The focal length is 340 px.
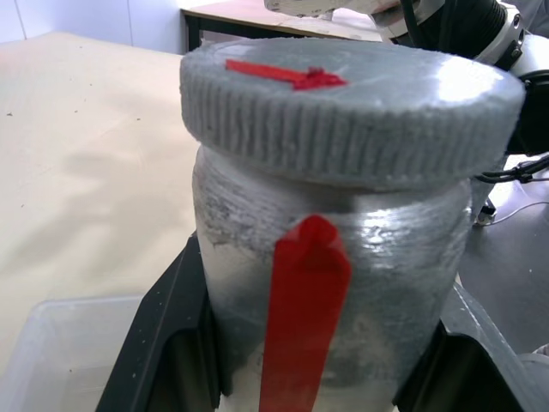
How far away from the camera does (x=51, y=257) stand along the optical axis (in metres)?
0.233

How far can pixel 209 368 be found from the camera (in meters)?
0.065

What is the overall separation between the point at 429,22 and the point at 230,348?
239mm

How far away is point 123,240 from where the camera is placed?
0.253 m

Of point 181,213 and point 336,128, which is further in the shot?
point 181,213

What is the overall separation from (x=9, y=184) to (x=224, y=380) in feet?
1.030

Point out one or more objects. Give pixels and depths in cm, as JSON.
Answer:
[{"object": "ribbed grey lid", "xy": [351, 107], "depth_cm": 4.6}]

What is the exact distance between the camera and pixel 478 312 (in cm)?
6.4

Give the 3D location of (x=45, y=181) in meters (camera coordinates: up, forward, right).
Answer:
(0.023, 0.297, -0.204)

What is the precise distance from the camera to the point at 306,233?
0.180 feet

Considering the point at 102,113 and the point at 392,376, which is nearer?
the point at 392,376

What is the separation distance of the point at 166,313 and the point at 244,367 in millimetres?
18

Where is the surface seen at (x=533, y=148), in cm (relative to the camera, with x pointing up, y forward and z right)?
(4.4, 25.1, 19.5)

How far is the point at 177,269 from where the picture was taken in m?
0.070

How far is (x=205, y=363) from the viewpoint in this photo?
6.3 cm

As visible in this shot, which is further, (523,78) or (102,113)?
(102,113)

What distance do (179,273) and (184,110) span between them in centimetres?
3.2

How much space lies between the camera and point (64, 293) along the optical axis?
211mm
